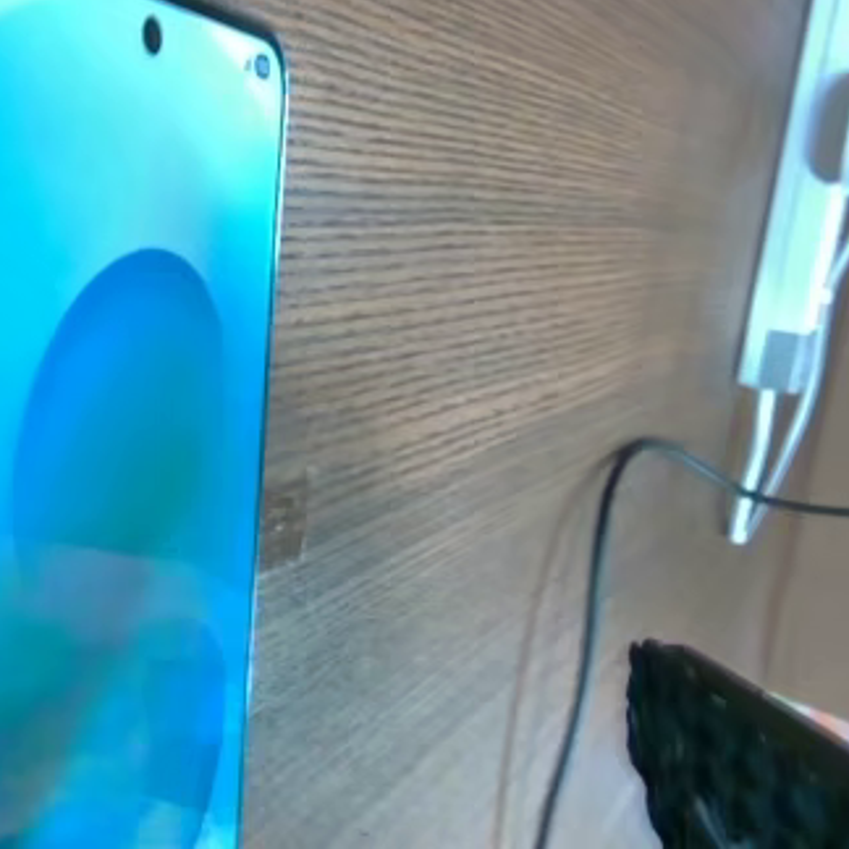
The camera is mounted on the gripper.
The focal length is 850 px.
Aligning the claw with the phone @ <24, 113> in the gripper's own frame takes 2.4 cm left and 6.0 cm up.
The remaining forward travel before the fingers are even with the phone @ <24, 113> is 0.7 cm.
